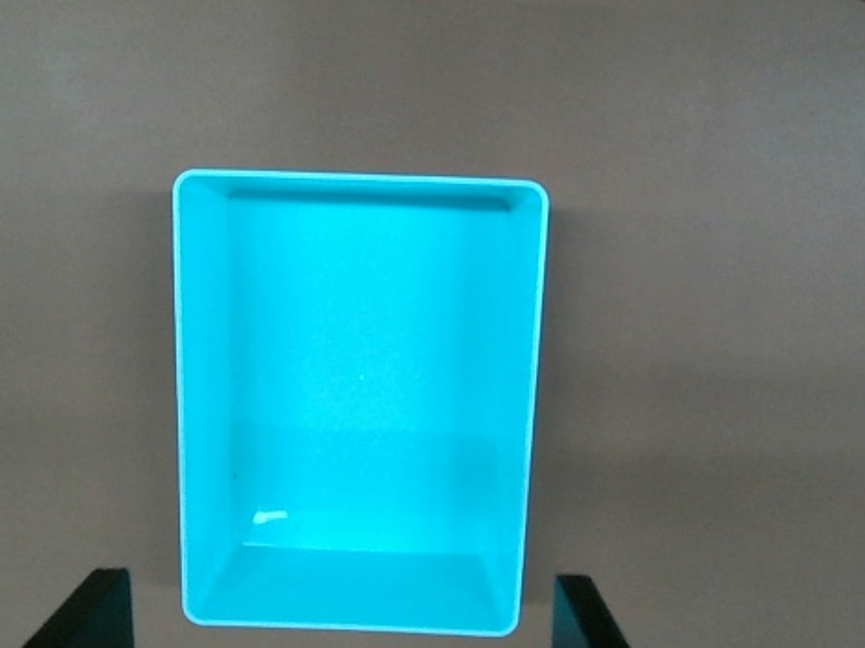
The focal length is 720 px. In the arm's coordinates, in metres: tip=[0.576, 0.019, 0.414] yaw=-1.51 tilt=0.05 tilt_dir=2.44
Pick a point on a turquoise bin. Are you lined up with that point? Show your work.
Turquoise bin: at (361, 311)
Where the gripper would land: (393, 325)
Error right in the picture ≈ -0.026 m
Error up in the picture ≈ 0.012 m
Picture right, in the arm's axes = (cos(yaw), sin(yaw)) = (cos(-1.51), sin(-1.51)) = (0.061, -0.998)
Picture up, in the arm's axes = (-sin(yaw), cos(yaw)) = (0.998, 0.061)
Move = error right · picture right + error up · picture up = -0.026 · (0.061, -0.998) + 0.012 · (0.998, 0.061) = (0.010, 0.027) m
New position = tip + move = (0.576, 0.019) + (0.010, 0.027) = (0.586, 0.046) m
Distance to move = √(0.010² + 0.027²) = 0.029 m
Lined up (within 0.02 m)? 0.029 ≥ 0.02, so no
